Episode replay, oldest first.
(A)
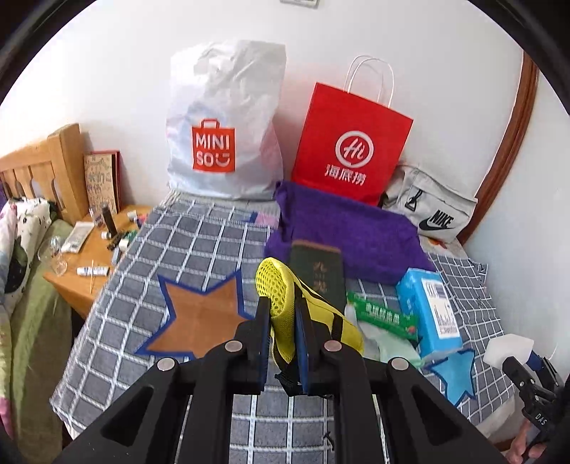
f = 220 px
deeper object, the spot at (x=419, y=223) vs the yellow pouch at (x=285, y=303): The spot at (x=419, y=223).
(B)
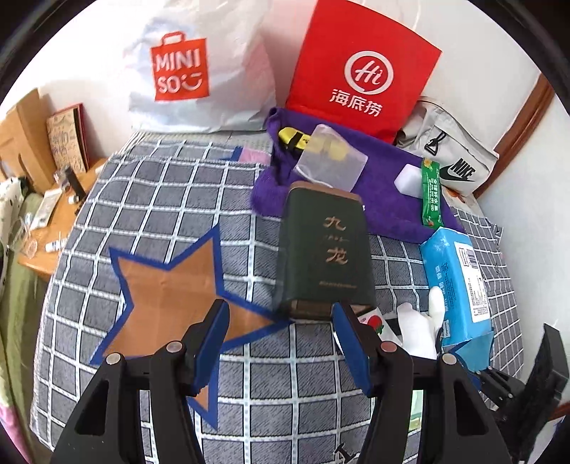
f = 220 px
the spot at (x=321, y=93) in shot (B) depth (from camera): 32.2cm.
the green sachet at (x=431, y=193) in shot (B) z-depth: 32.2cm.
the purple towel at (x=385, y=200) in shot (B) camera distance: 32.5cm.
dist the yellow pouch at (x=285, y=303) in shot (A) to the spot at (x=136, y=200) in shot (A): 77.1cm.
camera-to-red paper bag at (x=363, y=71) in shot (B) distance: 27.4cm.
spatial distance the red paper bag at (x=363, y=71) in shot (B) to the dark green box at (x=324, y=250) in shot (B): 31.4cm.
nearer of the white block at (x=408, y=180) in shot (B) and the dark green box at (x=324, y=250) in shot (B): The dark green box.
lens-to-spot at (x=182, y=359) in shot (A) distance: 21.0cm.
